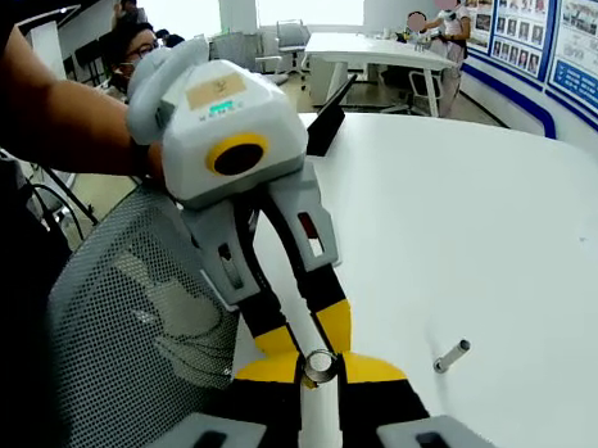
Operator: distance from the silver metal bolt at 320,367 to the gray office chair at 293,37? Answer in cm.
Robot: 464.2 centimeters
